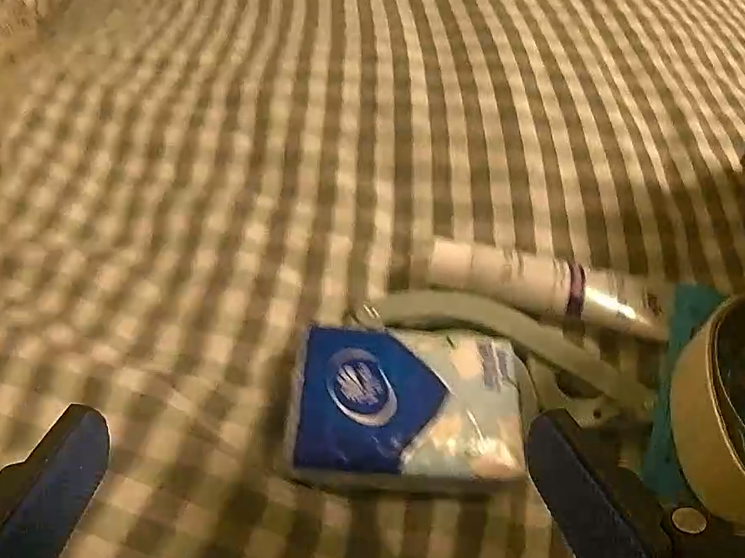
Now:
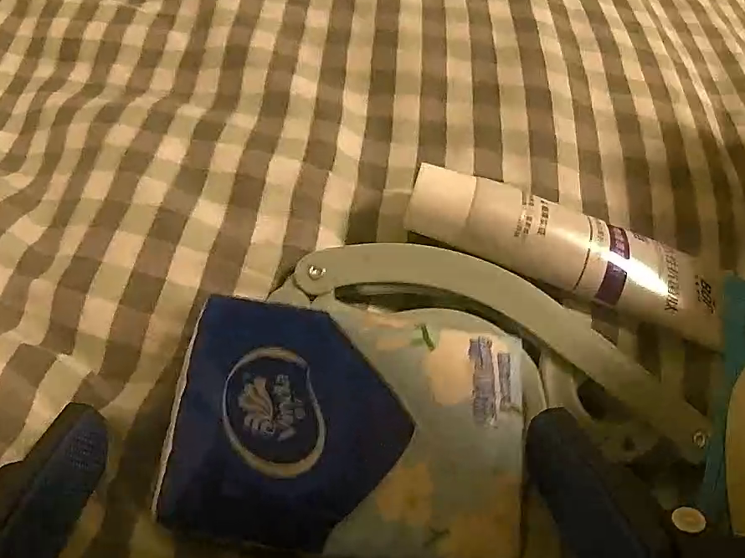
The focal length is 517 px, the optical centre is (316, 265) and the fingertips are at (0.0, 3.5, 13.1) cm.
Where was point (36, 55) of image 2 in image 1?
[126, 155]
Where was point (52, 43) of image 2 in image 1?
[139, 146]
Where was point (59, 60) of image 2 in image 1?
[147, 160]
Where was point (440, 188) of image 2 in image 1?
[449, 253]
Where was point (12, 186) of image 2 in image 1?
[128, 259]
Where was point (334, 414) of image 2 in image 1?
[398, 387]
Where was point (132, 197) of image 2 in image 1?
[233, 266]
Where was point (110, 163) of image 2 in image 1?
[211, 243]
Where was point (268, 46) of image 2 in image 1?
[315, 148]
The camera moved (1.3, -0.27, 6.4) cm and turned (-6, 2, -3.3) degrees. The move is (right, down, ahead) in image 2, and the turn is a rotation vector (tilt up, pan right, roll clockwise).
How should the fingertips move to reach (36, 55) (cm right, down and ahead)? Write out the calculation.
Same point in image 1: (126, 155)
Lens distortion: too large to triangulate
Depth ≈ 18.2 cm
Right of the camera ≈ -11.8 cm
Down from the camera ≈ -8.9 cm
Offset = (right, down, depth) - fingertips = (-11.8, -8.9, 18.2) - (0.0, 3.5, 13.1) = (-11.8, -12.4, 5.1) cm
Between the fingers? no
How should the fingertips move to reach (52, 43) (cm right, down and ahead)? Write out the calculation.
Same point in image 1: (139, 146)
Lens distortion: too large to triangulate
Depth ≈ 18.4 cm
Right of the camera ≈ -11.2 cm
Down from the camera ≈ -9.4 cm
Offset = (right, down, depth) - fingertips = (-11.2, -9.4, 18.4) - (0.0, 3.5, 13.1) = (-11.2, -12.9, 5.3) cm
Between the fingers? no
